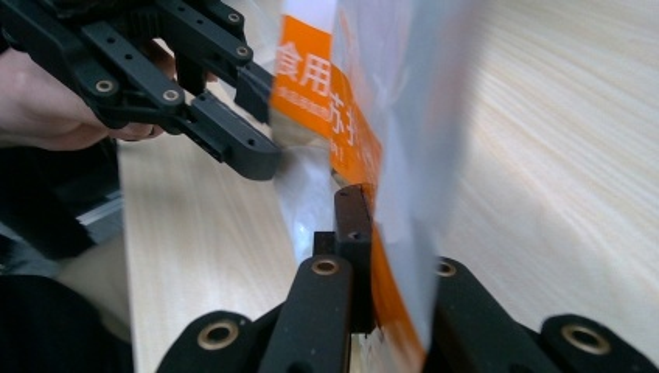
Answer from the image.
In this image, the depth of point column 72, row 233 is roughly 488 mm.
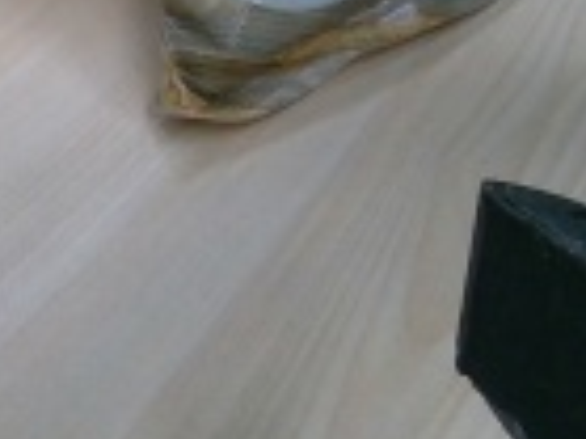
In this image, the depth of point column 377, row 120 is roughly 246 mm.
